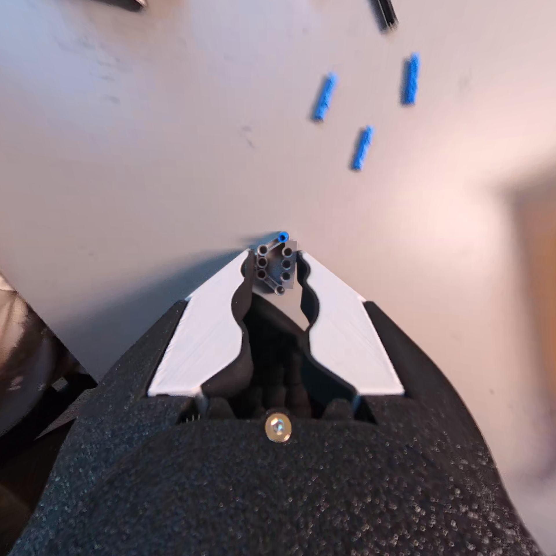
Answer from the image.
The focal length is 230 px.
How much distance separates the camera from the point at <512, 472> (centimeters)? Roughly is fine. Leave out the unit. 20
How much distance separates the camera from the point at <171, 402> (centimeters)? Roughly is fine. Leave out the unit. 6
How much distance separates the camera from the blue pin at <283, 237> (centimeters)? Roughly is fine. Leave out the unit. 15
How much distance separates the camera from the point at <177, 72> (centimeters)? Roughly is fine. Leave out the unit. 14
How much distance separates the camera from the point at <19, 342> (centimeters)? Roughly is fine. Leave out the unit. 19
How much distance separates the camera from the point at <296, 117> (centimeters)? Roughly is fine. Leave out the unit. 14
